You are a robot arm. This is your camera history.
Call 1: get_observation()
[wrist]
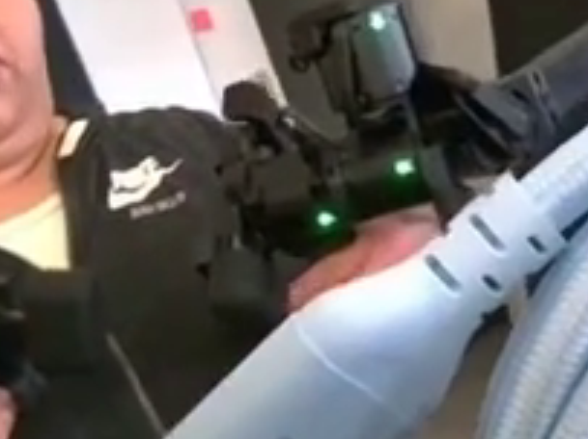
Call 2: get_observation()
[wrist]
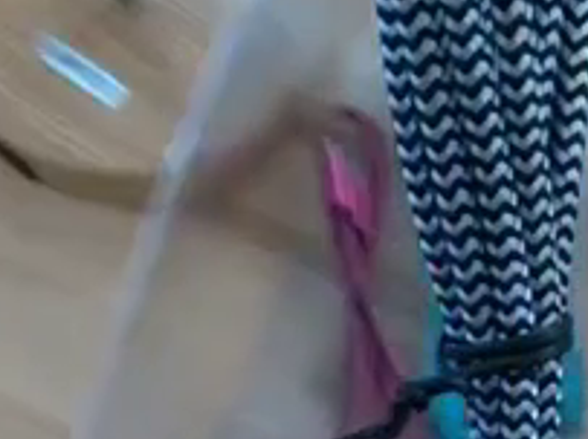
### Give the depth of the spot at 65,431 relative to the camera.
About 347 mm.

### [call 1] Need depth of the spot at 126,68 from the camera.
About 3441 mm.

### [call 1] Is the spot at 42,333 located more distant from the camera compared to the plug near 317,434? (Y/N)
Y.

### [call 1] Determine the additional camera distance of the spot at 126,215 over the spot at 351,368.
About 639 mm.

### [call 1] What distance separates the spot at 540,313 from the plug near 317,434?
About 30 mm.

